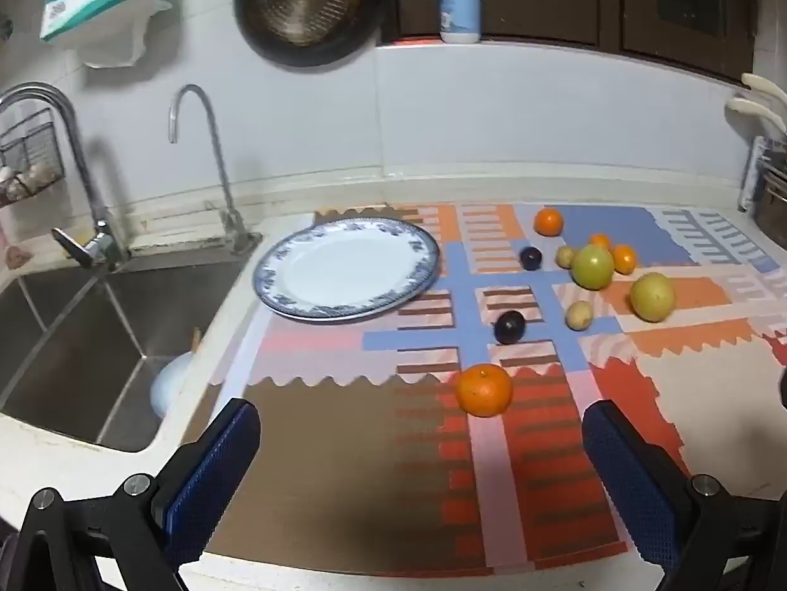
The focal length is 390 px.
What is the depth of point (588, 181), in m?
0.584
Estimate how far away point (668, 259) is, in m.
0.451
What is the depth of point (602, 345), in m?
0.332
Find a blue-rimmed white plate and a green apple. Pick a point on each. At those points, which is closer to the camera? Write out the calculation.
Blue-rimmed white plate: at (353, 268), depth: about 45.0 cm
Green apple: at (593, 262), depth: about 38.6 cm
Compare the depths: 38.6 < 45.0
Closer to the camera: green apple
